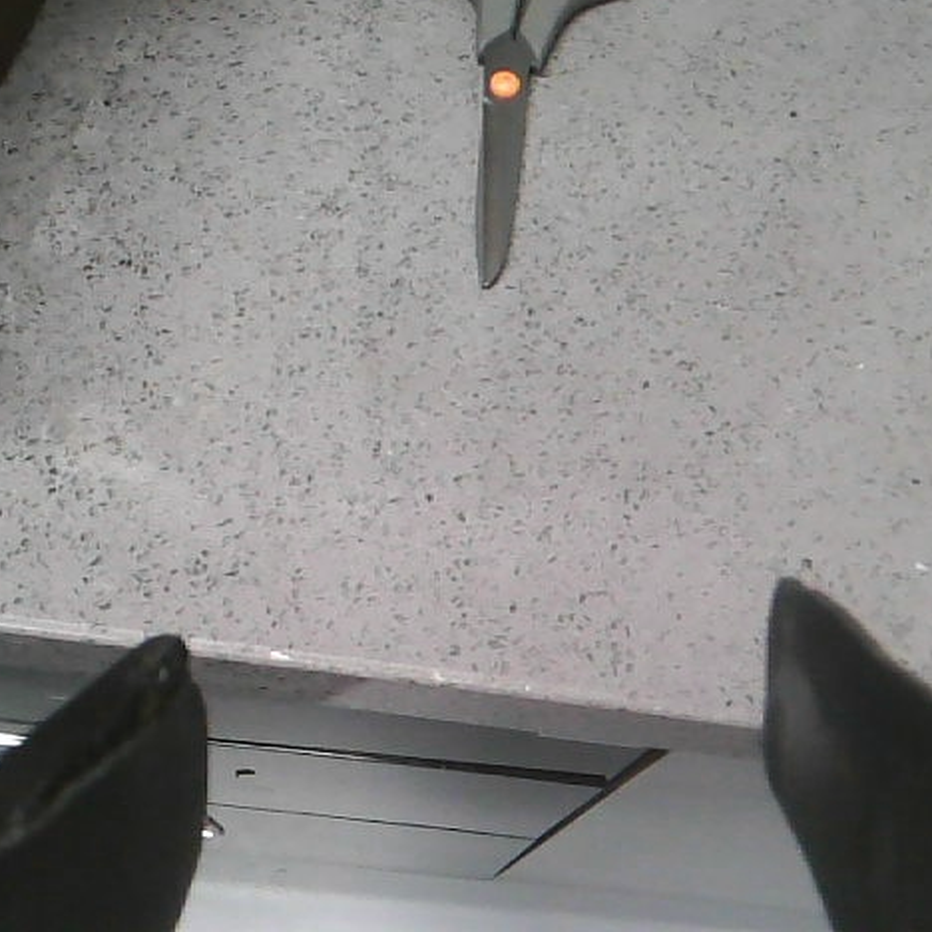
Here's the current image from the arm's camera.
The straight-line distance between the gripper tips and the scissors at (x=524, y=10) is 11.7in.
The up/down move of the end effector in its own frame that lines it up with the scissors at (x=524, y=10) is 3.5in up.
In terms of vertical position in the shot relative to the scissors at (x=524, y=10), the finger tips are further down.
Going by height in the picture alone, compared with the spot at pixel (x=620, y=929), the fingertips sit higher.
